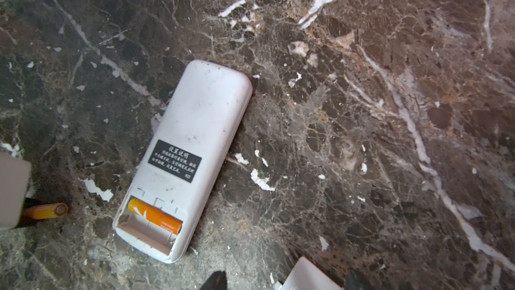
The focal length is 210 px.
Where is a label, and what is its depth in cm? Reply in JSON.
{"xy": [169, 157], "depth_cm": 14.8}
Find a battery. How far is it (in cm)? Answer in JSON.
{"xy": [140, 207], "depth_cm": 14.5}
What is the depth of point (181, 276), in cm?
14.9
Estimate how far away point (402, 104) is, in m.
0.149
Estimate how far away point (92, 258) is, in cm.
16.2
